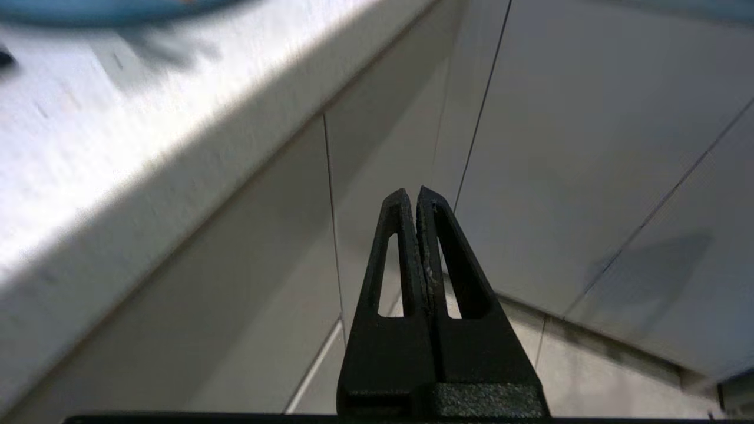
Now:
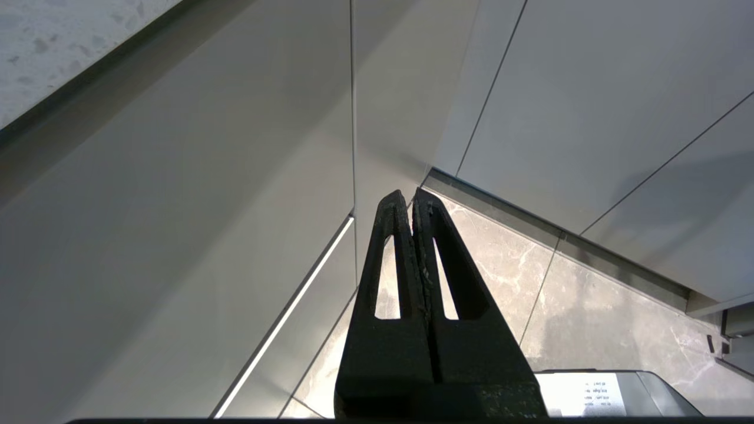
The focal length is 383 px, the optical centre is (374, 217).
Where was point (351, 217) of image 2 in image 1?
[340, 320]
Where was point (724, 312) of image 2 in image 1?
[719, 386]
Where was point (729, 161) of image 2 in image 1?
[679, 242]
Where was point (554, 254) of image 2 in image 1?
[541, 339]
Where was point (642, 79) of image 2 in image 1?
[589, 176]
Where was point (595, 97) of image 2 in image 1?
[553, 192]
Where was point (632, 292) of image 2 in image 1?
[624, 372]
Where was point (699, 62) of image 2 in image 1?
[631, 163]
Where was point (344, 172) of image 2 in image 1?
[332, 278]
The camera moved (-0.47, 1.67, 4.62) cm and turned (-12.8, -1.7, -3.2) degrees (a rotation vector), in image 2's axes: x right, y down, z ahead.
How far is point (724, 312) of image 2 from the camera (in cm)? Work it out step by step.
Match in image 1: (719, 386)
Lens distortion: too large to triangulate
Depth ≈ 90.0 cm
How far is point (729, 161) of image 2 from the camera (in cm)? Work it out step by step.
Match in image 1: (679, 242)
Lens distortion: too large to triangulate
Depth ≈ 57.5 cm
